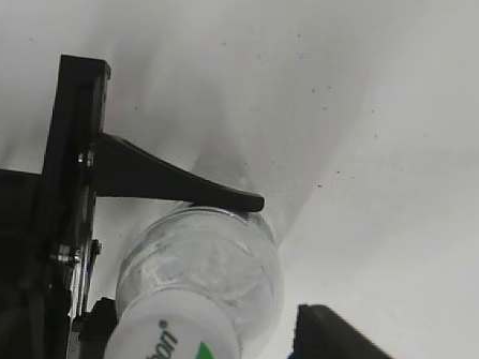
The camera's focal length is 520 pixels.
Q: After mirroring the image left-to-right, which would appear higher, the bottle located at 198,289 or the white cap located at 171,356?
A: the bottle
Q: Reading the image from its top edge downward, does the bottle located at 198,289 come after the white cap located at 171,356?
A: no
